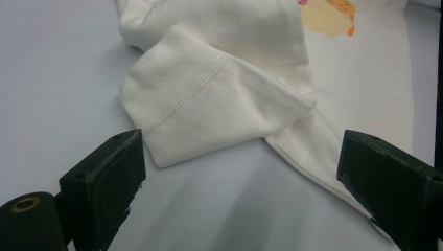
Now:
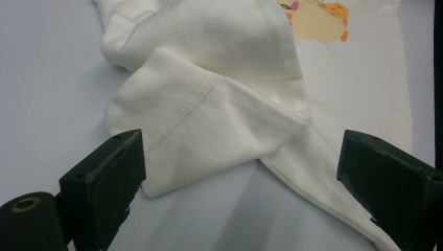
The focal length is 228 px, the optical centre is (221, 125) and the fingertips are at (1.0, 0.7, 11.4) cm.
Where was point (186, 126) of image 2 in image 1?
[197, 100]
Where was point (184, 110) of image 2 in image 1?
[195, 86]
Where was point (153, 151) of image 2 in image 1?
[164, 123]
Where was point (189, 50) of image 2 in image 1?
[203, 30]
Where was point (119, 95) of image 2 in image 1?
[135, 69]
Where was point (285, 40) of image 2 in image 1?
[294, 23]
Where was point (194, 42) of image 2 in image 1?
[208, 22]
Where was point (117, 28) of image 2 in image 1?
[135, 8]
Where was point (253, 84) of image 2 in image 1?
[261, 65]
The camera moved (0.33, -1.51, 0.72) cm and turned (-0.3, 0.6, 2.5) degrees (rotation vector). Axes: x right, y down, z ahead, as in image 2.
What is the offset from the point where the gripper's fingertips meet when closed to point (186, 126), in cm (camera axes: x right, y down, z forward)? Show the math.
Match in image 1: (197, 100)
Lens distortion: small
With the camera's turn undone = (197, 100) rotated by (0.3, -0.6, -2.5) degrees = (193, 100)
Parallax in y = 100 - 126 = -26 px
Pixels from centre = 100 - 125 = -25 px
Depth = (focal length · move down - pixels from centre · move ahead) / parallax = (228 · (-1.51) - (-25) · 0.72) / (-26) = (-344.28 - (-18)) / (-26) = -326.28 / (-26) = 12.5 cm
Right of the camera = (x - centre x) · depth / focal length = (186 - 221) · 12.5 / 228 = -1.9 cm
Down from the camera = (y - centre y) · depth / focal length = (126 - 125) · 12.5 / 228 = 0.1 cm
From the fingertips = (right, down, depth) - fingertips = (-1.9, 0.1, 12.5) - (1.0, 0.7, 11.4) = (-2.9, -0.6, 1.1) cm
Between the fingers? maybe
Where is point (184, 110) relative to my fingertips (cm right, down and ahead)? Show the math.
Match in image 1: (195, 86)
Lens distortion: small
With the camera's turn undone = (195, 86) rotated by (0.3, -0.6, -2.5) degrees = (191, 86)
Parallax in y = 86 - 110 = -24 px
Pixels from centre = 86 - 125 = -39 px
Depth = (focal length · move down - pixels from centre · move ahead) / parallax = (228 · (-1.51) - (-39) · 0.72) / (-24) = (-344.28 - (-28.08)) / (-24) = -316.2 / (-24) = 13.2 cm
Right of the camera = (x - centre x) · depth / focal length = (184 - 221) · 13.2 / 228 = -2.1 cm
Down from the camera = (y - centre y) · depth / focal length = (110 - 125) · 13.2 / 228 = -0.9 cm
From the fingertips = (right, down, depth) - fingertips = (-2.1, -0.9, 13.2) - (1.0, 0.7, 11.4) = (-3.1, -1.6, 1.8) cm
Between the fingers? no
